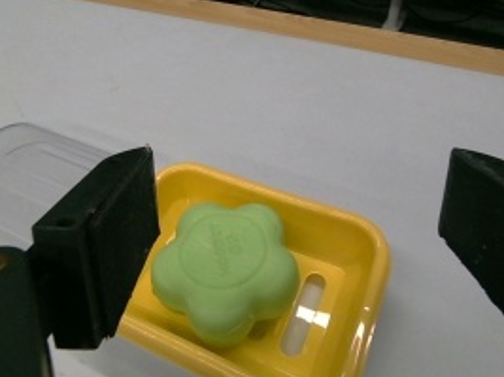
Q1. Could you tell me how far apart the yellow soap dish at pixel (352, 244) and the green flower-shaped soap at pixel (225, 270) really are? A rough figure will do.
A1. It's about 3 inches.

Q2. Quick one: depth of the green flower-shaped soap? A rough figure will do.
A2. Its depth is about 7 inches.

